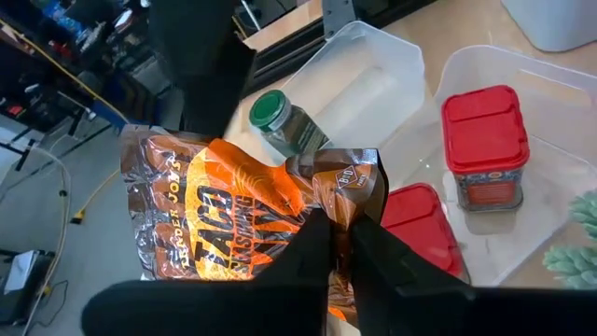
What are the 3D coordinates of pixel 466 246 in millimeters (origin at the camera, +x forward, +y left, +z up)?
(253, -140, -64)

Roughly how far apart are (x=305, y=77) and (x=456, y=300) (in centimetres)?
40.1

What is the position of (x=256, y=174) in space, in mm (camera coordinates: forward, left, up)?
(114, 17, -1)

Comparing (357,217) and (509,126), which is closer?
(357,217)

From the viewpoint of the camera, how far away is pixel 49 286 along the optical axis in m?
2.296

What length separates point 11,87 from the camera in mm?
1761

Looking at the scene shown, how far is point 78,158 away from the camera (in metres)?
3.174

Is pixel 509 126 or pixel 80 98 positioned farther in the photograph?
pixel 80 98

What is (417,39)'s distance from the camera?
38.6 centimetres

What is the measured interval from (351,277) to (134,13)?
189.9cm

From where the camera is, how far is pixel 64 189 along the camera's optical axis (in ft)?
9.823

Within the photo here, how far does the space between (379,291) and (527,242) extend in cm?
23.4

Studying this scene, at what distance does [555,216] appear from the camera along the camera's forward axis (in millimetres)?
231

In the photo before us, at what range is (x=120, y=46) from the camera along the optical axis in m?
1.646

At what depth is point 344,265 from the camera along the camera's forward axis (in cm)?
9.0

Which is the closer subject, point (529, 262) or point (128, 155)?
point (128, 155)

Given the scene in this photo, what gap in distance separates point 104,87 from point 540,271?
2.693 meters

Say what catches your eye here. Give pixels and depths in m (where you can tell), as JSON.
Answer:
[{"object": "clear tray", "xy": [551, 84]}, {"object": "green-capped jar", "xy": [283, 121], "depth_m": 0.295}]
